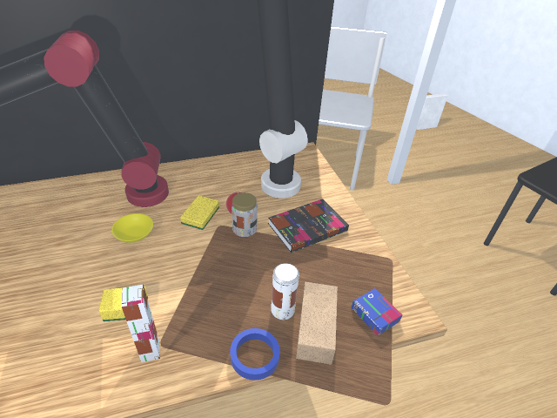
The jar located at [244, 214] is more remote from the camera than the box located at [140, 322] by thirty centimetres.
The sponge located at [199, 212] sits one hundred nine centimetres from the camera.
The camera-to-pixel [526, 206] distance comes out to two hundred fifty-one centimetres.
